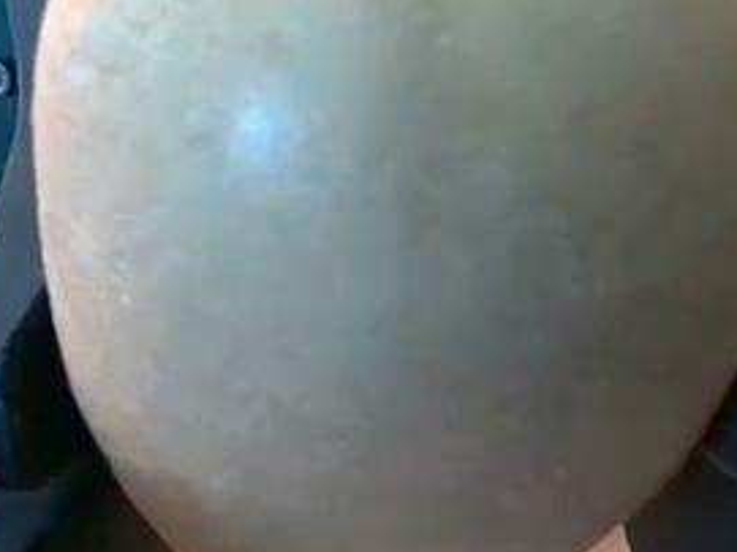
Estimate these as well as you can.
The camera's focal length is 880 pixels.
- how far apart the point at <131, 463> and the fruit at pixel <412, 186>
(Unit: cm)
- 3.4 cm
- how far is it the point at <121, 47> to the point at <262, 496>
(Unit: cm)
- 3.5 cm
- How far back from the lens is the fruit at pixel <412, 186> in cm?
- 5.7 cm
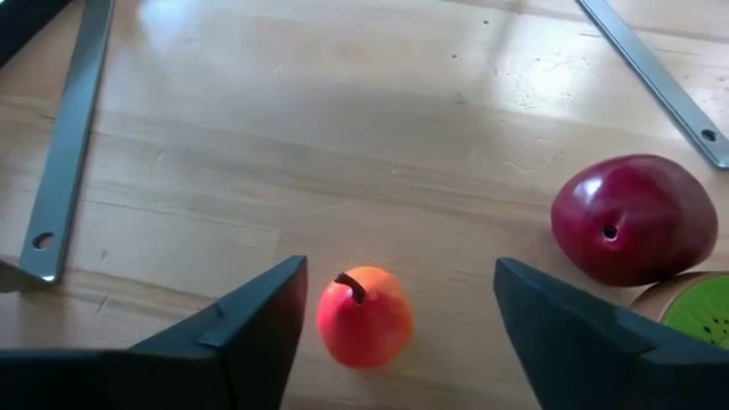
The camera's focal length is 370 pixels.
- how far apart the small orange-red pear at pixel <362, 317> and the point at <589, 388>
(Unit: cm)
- 6.0 cm
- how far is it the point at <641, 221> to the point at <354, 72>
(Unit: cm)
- 14.5 cm
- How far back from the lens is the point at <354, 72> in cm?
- 19.6 cm
